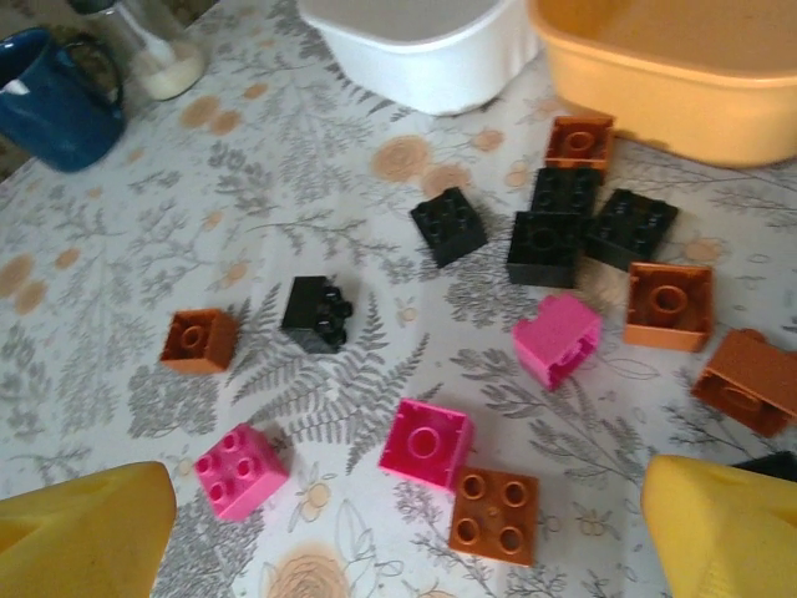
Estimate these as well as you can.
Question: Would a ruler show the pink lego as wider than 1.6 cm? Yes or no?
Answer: Yes

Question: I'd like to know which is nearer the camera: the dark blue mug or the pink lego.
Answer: pink lego

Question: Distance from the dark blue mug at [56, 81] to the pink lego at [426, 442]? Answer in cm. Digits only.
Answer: 40.9

